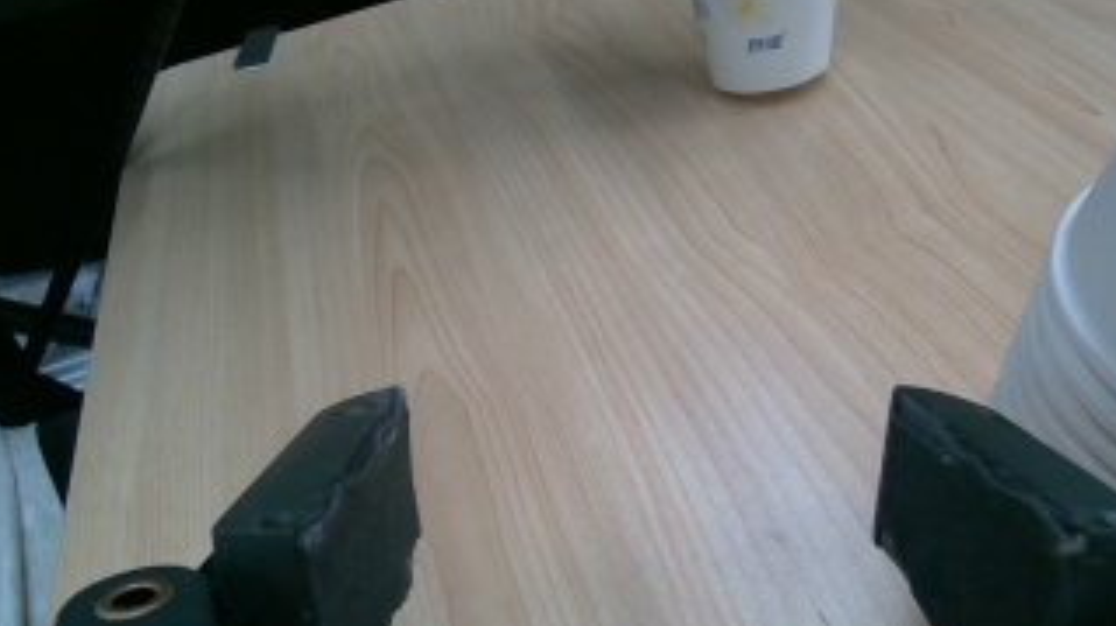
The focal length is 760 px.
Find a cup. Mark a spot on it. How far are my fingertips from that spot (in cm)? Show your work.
Where the fingertips would meet: at (645, 456), depth ≈ 11.2 cm
Cup: at (764, 19), depth ≈ 30.2 cm
Ahead = object depth − fingertip depth = 30.2 − 11.2 = 19.0 cm
Right of the fingertips ≈ 6.3 cm
Down from the fingertips ≈ -16.1 cm
Total distance = √(ahead² + right² + down²) = √(19.0² + 6.3² + (-16.1)²) = 25.7 cm
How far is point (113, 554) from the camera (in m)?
0.237
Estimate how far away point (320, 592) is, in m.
0.070
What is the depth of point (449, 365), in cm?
26.6
